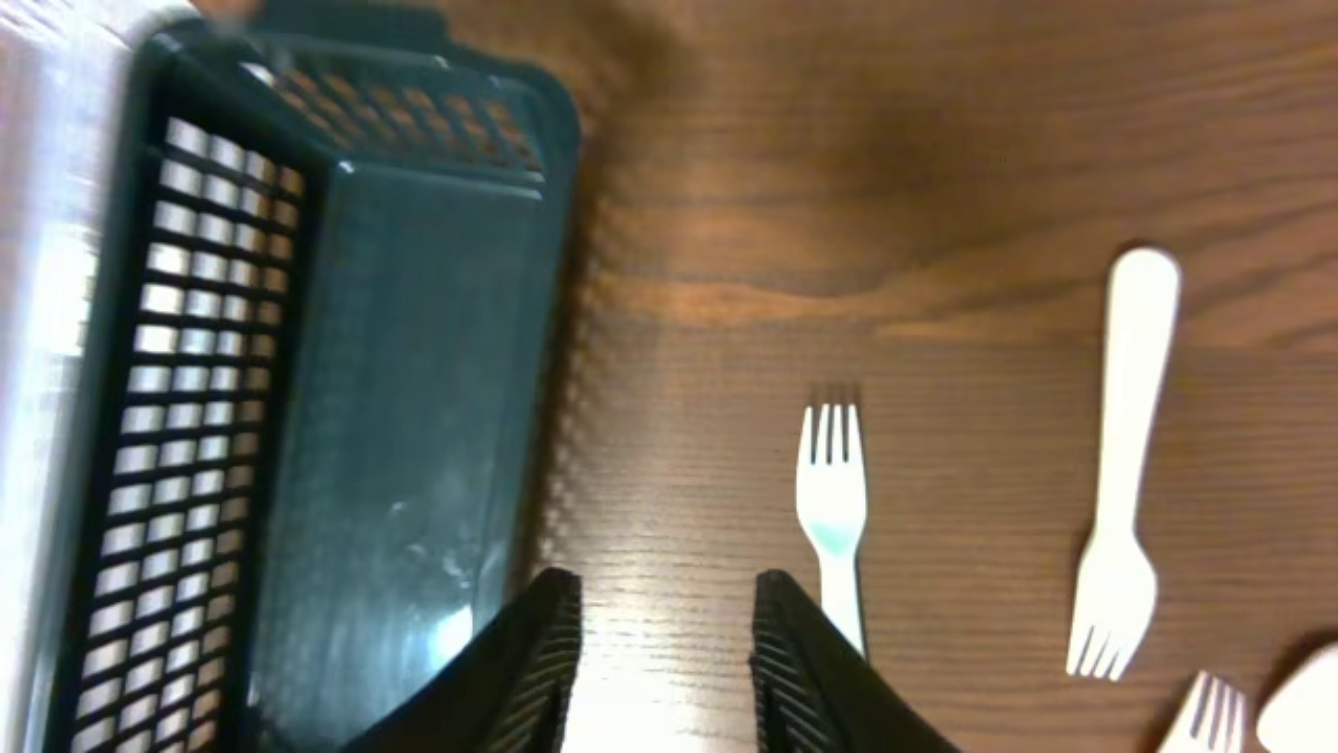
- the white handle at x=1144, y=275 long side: 0.101 metres
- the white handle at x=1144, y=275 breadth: 0.019 metres
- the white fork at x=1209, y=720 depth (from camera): 0.249 metres
